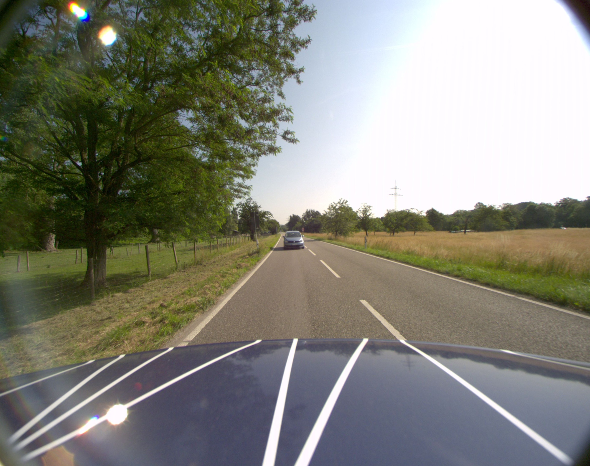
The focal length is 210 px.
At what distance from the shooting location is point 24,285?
11.2 m

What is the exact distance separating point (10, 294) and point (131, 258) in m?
14.9

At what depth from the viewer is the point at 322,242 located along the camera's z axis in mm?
24758

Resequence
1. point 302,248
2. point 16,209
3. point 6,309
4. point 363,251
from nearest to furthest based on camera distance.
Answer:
point 16,209, point 6,309, point 363,251, point 302,248

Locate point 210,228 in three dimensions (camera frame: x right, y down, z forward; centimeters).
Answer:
(-445, -37, 1072)

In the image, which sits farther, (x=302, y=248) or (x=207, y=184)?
(x=302, y=248)

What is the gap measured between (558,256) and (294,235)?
16.5 meters

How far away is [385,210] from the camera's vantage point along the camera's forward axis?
5275 centimetres

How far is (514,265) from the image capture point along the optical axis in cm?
640

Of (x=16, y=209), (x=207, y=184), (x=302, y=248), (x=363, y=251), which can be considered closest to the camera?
(x=16, y=209)

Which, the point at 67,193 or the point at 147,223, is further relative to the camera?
the point at 67,193

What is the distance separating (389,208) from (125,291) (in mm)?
51337

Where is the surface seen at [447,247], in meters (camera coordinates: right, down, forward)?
(16.20, 1.31, 22.17)

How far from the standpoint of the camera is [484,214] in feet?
254

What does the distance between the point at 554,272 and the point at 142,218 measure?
12.4m

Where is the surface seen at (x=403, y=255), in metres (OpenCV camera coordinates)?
(5.39, 1.02, 10.45)

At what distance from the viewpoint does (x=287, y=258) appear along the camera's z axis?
492 inches

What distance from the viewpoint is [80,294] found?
847 cm

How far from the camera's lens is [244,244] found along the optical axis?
2682 centimetres

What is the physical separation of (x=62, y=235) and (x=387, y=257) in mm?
13722

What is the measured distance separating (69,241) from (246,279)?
838 cm

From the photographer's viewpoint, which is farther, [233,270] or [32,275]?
[32,275]

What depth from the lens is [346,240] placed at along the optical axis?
971 inches
